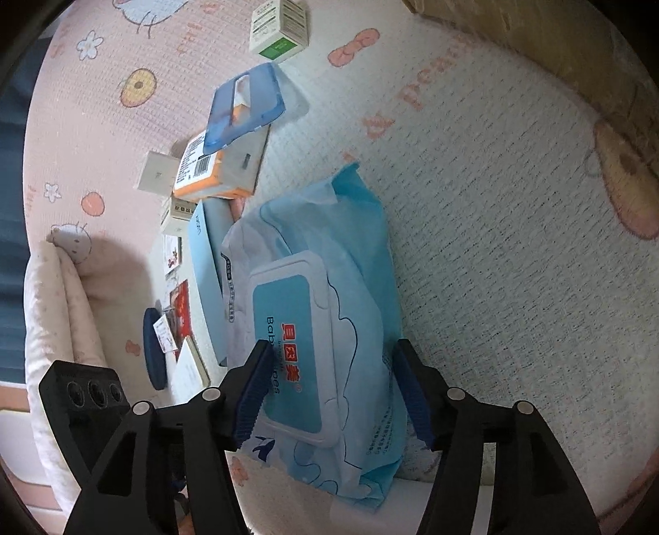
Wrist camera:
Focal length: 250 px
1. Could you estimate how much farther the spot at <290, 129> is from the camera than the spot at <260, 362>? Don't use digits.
eight centimetres
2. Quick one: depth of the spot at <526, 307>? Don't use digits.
eleven centimetres
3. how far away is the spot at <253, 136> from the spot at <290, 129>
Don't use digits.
four centimetres
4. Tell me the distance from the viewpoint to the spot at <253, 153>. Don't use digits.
nineteen centimetres
